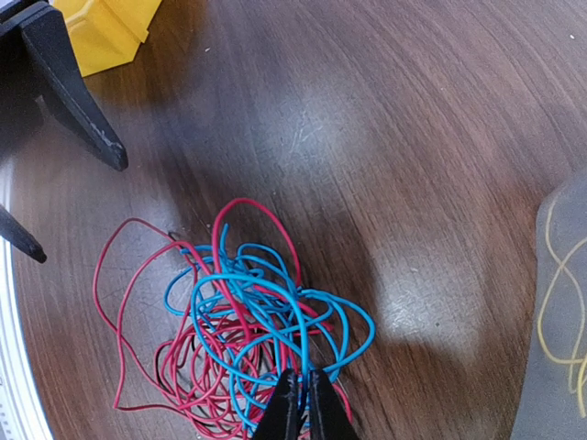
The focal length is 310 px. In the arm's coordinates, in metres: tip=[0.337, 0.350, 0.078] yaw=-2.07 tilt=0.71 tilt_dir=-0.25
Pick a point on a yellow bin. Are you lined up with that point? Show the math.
Yellow bin: at (106, 29)
Where the gripper would land if lowered vertically: (328, 354)
Gap right in the picture ≈ -0.168 m
Gap up in the picture ≈ 0.237 m
Picture right, in the arm's axes = (cos(yaw), sin(yaw)) = (cos(-2.07), sin(-2.07)) = (-0.479, -0.878)
Picture up, in the arm's axes = (-sin(yaw), cos(yaw)) = (0.878, -0.479)
Move = gap right × picture right + gap up × picture up = -0.168 × (-0.479, -0.878) + 0.237 × (0.878, -0.479) = (0.289, 0.034) m
Target = tip + move = (0.337, 0.350) + (0.289, 0.034) = (0.626, 0.384) m
Length of the move = √(0.289² + 0.034²) = 0.291 m
Lined up (within 0.02 m)? 0.291 ≥ 0.02, so no
